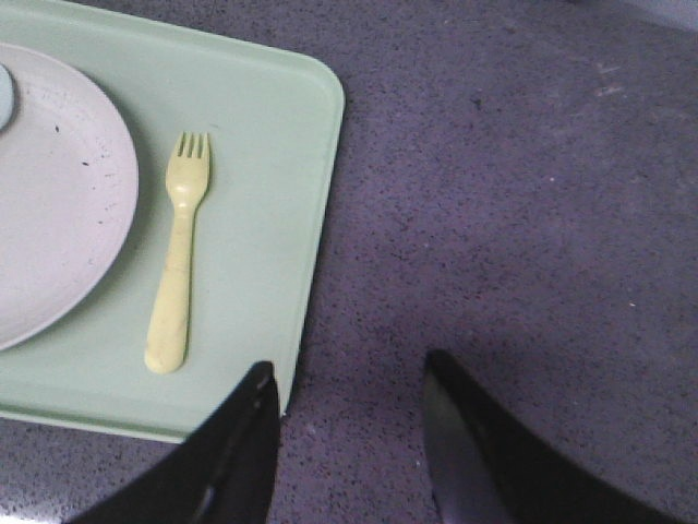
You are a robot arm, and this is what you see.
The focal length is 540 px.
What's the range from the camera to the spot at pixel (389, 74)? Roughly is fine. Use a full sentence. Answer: The spot at pixel (389, 74) lies at roughly 40 centimeters from the camera.
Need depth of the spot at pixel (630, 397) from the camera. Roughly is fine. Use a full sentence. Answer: The spot at pixel (630, 397) has a depth from the camera of 35 centimeters.
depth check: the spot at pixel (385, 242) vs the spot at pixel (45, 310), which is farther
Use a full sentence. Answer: Between the spot at pixel (385, 242) and the spot at pixel (45, 310), the object deeper in the scene is the spot at pixel (385, 242).
